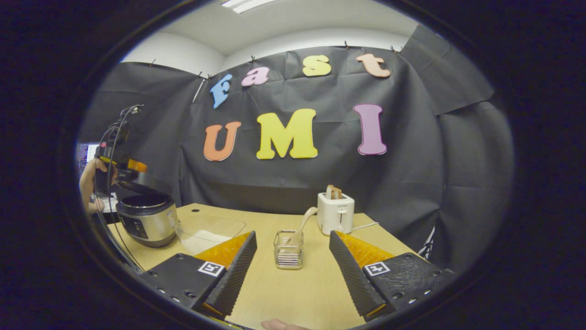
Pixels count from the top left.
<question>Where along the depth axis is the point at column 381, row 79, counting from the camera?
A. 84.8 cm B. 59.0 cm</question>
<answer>B</answer>
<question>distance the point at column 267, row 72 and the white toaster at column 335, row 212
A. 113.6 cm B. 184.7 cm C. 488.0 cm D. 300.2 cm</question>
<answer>A</answer>
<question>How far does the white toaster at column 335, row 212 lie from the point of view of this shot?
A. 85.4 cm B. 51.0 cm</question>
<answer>B</answer>
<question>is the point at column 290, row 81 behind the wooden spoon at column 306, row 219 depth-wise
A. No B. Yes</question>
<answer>B</answer>
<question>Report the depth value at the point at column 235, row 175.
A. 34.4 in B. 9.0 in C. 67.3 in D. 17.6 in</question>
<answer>A</answer>
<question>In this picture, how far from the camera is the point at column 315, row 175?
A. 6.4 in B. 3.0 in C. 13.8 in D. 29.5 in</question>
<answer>D</answer>
